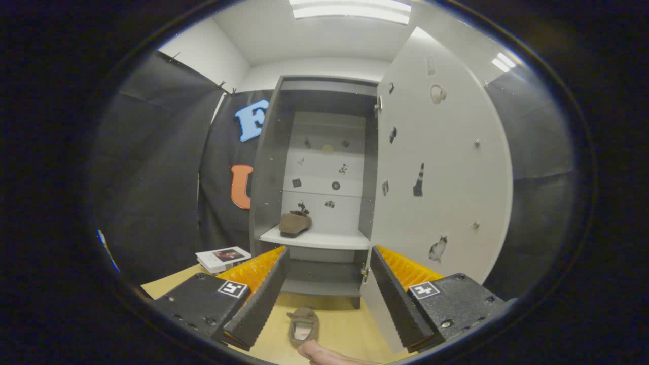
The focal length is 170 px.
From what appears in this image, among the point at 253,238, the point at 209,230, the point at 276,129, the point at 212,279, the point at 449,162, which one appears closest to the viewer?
the point at 212,279

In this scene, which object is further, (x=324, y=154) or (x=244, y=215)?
(x=244, y=215)

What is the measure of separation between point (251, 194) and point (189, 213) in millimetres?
826

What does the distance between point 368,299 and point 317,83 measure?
32.46 inches

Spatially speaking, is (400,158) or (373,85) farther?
(373,85)

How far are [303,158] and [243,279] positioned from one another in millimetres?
685

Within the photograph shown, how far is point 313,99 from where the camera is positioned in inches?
22.49

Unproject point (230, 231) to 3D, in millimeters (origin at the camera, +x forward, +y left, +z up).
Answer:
(893, 627, -313)

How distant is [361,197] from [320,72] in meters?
1.651

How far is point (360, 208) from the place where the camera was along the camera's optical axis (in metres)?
0.702

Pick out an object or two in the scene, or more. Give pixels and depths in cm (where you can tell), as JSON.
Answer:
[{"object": "floor", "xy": [349, 329]}, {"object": "cabinet", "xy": [317, 167], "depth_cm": 72.4}, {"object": "white shelf", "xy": [317, 238], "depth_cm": 52.2}]

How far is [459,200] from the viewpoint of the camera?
0.481 feet

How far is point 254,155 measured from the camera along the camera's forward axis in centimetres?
97.0

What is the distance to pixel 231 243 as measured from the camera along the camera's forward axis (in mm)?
886

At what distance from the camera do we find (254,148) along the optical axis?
3.208ft

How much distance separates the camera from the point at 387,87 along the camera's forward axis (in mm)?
366

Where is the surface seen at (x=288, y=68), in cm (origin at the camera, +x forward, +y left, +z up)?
(142.3, 48.5, 164.2)

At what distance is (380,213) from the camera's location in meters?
0.401
